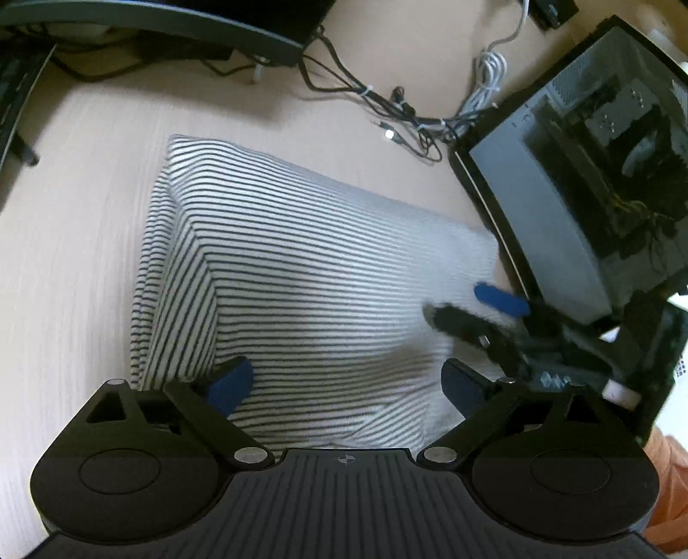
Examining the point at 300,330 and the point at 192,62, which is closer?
the point at 300,330

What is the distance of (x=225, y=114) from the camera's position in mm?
236

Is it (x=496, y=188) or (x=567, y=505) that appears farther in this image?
(x=496, y=188)

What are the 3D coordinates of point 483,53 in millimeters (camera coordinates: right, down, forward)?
(206, -345, 343)

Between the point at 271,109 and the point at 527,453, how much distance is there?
0.33 meters

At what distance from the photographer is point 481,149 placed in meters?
0.42

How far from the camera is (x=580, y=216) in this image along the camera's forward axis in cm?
31.0

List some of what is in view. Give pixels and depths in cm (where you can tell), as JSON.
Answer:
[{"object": "folded garment", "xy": [317, 279]}, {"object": "pale wood-grain desk", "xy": [73, 241], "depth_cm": 12.5}, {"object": "computer case", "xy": [593, 172], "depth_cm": 29.1}]

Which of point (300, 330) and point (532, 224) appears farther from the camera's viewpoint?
point (532, 224)

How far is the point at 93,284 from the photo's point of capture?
12.5cm

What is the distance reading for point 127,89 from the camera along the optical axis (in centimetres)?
18.4

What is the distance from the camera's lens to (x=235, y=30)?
0.13 metres

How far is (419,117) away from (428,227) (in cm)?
25.4

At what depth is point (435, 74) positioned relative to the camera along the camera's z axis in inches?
15.16

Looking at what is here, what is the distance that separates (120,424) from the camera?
0.06 metres

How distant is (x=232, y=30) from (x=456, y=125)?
1.393 feet

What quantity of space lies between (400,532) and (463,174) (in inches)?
19.48

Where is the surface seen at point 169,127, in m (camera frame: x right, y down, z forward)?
(-0.133, -0.122, 0.195)
